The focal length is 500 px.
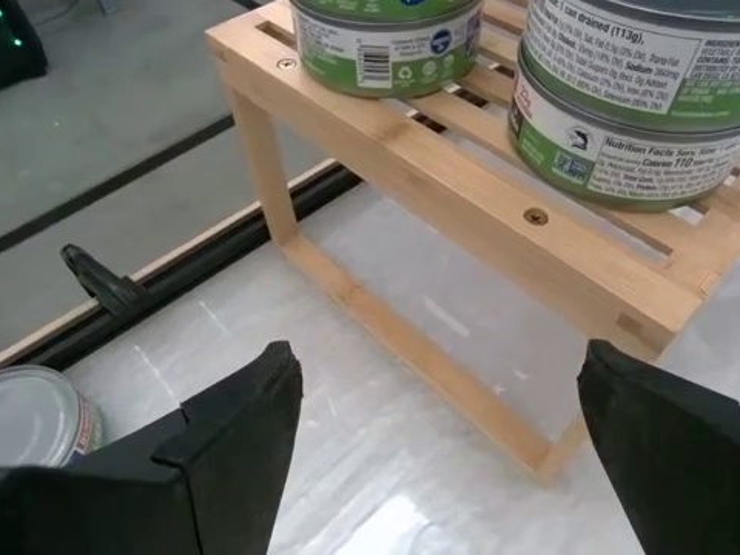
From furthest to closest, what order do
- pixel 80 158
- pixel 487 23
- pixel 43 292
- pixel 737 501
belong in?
pixel 80 158
pixel 43 292
pixel 487 23
pixel 737 501

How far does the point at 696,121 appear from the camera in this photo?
0.14m

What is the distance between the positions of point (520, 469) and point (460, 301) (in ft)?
0.40

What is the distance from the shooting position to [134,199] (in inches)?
62.73

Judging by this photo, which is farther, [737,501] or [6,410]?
[6,410]

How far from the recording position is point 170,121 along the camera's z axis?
183.3cm

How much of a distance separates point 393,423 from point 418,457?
1.00 inches

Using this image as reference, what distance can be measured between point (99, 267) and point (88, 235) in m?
1.34

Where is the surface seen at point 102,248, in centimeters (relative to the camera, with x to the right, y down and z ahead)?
(-77.2, -8.2, 147.4)

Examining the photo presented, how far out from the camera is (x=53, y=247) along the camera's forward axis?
149.1 centimetres

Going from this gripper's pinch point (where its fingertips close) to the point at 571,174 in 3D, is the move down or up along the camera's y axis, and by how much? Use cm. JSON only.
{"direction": "up", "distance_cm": 5.5}

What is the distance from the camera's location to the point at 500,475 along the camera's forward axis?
281 millimetres

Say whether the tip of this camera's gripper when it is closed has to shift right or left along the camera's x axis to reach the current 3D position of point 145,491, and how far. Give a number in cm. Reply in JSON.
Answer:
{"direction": "left", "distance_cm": 3.8}

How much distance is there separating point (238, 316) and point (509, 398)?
0.633 feet

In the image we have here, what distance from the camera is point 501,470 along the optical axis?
282 mm

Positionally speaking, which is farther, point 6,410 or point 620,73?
point 6,410

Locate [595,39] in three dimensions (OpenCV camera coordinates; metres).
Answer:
(0.061, -0.064, 0.132)

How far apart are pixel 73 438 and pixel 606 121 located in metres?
0.30

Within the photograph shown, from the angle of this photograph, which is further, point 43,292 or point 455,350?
point 43,292

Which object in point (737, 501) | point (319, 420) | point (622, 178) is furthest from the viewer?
point (319, 420)

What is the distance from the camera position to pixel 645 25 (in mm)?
122

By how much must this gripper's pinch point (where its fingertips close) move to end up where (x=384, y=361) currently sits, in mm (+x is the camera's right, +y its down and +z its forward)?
(-5, 36, 222)

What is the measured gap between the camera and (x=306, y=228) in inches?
15.94

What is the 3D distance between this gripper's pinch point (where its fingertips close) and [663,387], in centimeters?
4.5

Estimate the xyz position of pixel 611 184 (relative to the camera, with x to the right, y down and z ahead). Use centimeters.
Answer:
(7.9, -3.0, 15.9)

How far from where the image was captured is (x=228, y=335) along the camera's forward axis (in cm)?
34.9

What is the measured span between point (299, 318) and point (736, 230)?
263mm
